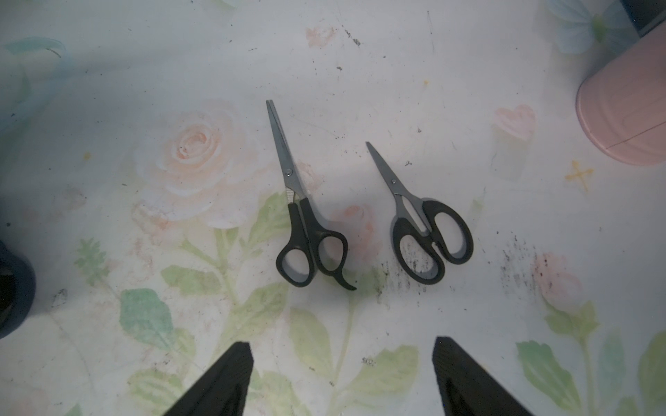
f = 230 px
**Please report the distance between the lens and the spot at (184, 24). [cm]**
22.7

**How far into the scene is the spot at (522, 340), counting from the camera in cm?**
17.0

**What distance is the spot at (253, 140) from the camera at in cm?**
20.1

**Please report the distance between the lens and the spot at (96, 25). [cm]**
22.5

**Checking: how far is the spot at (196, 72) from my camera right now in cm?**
21.5

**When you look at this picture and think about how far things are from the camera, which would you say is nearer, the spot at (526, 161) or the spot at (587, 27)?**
spot at (526, 161)

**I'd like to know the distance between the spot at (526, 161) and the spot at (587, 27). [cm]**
16.1

